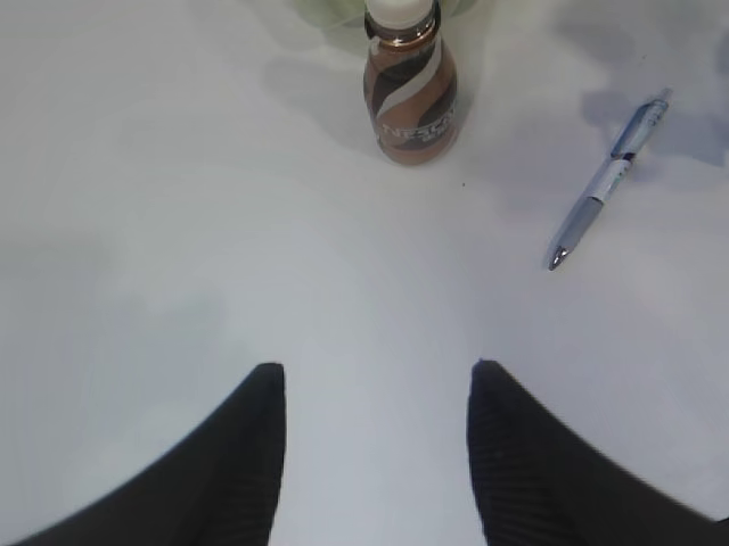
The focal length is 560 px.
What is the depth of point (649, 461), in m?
0.343
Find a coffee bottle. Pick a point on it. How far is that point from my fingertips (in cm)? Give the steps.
Where the fingertips would meet: at (376, 402), depth: about 12.0 cm
Coffee bottle: at (411, 82), depth: about 30.2 cm
Ahead = object depth - fingertip depth = 30.2 - 12.0 = 18.2 cm
Right of the fingertips: about 2.2 cm
Down from the fingertips: about -12.4 cm
Straight-line distance = sqrt(ahead^2 + right^2 + down^2) = sqrt(18.2^2 + 2.2^2 + (-12.4)^2) = 22.1 cm
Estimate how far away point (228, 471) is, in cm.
7.8
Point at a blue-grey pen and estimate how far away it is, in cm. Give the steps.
Pixel: (652, 113)
Opposite edges: (553, 270), (664, 89)
Size in the image = sqrt((664 - 553)^2 + (270 - 89)^2) = 212 px
Physical size: about 15.0 cm
Distance = focal length * physical size / size in the image = 560 * 15.0 / 212 = 39.6 cm
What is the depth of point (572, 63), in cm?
40.5
